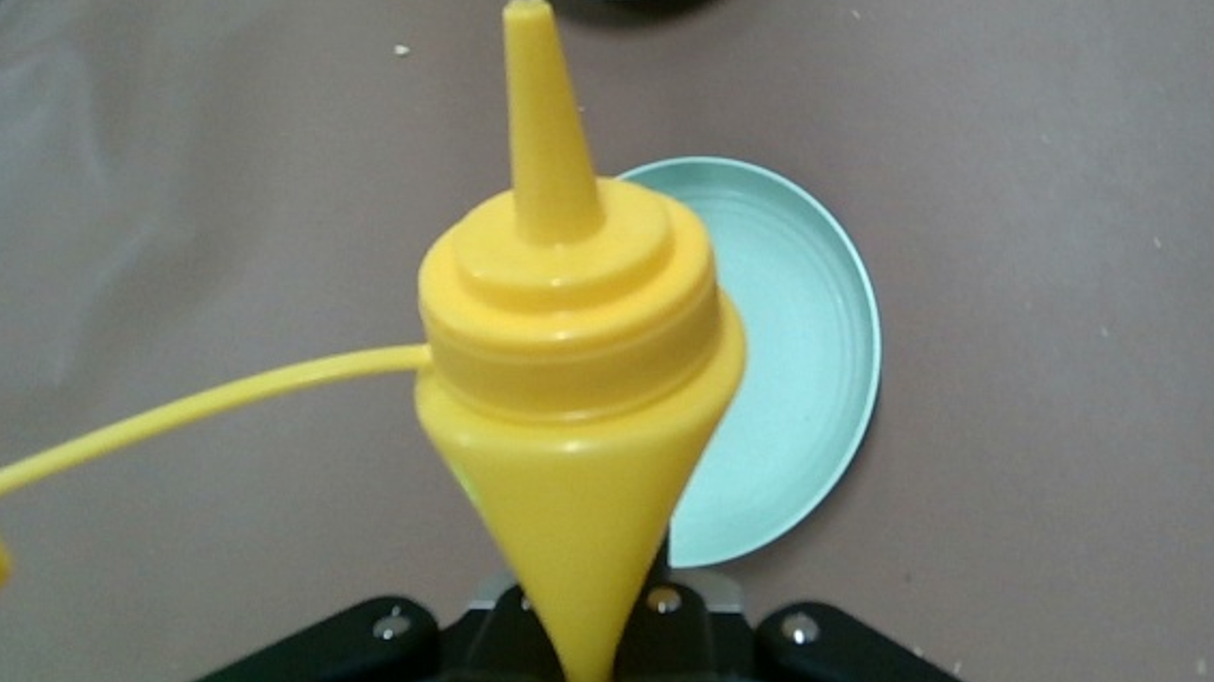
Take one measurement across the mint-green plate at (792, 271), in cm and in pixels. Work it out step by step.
Real span: about 17.4 cm
Edges: (741, 164), (786, 530)
Span in pixels = sqrt((786 - 741)^2 + (530 - 164)^2) = 369 px
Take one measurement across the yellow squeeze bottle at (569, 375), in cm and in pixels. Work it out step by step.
Real span: about 3.5 cm
Edges: (424, 328), (714, 422)
Span in pixels = sqrt((714 - 424)^2 + (422 - 328)^2) = 305 px
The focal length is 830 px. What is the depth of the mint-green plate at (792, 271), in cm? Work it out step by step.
Distance = focal length * real span / span in pixels = 830 * 17.4 / 369 = 39.1 cm
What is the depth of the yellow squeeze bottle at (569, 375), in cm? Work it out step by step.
Distance = focal length * real span / span in pixels = 830 * 3.5 / 305 = 9.5 cm
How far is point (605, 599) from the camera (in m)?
0.105
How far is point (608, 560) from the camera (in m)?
0.102
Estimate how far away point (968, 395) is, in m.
0.371
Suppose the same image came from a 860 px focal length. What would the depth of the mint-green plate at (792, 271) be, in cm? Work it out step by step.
Distance = focal length * real span / span in pixels = 860 * 17.4 / 369 = 40.6 cm
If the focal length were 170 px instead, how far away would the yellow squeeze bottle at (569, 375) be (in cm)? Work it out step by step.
Distance = focal length * real span / span in pixels = 170 * 3.5 / 305 = 2.0 cm
